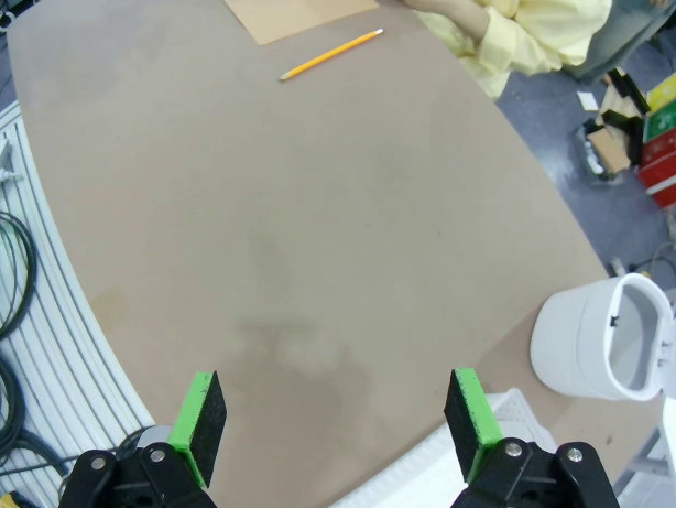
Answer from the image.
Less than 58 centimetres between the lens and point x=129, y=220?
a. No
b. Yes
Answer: b.
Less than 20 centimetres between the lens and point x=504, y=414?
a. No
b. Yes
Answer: a.
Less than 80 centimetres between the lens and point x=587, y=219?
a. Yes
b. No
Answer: b.
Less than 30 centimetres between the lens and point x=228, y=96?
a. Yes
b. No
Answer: b.
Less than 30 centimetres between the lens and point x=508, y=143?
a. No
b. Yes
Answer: a.
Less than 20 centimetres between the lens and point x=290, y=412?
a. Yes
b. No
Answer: b.
